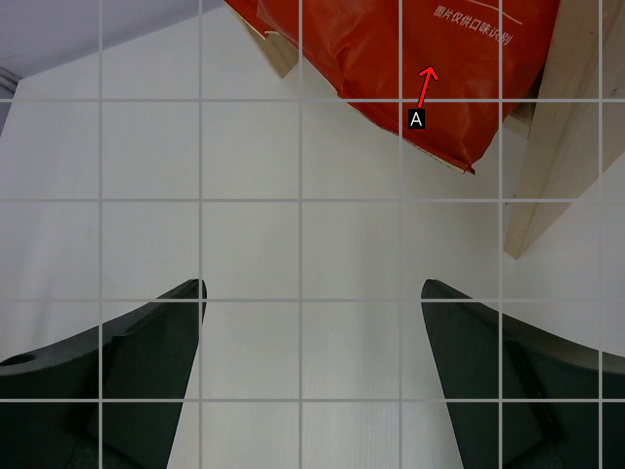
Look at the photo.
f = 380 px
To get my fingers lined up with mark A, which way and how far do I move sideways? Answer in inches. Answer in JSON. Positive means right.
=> {"right_in": 1.8}
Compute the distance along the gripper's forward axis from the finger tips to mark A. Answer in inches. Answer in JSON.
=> {"value_in": 2.6}
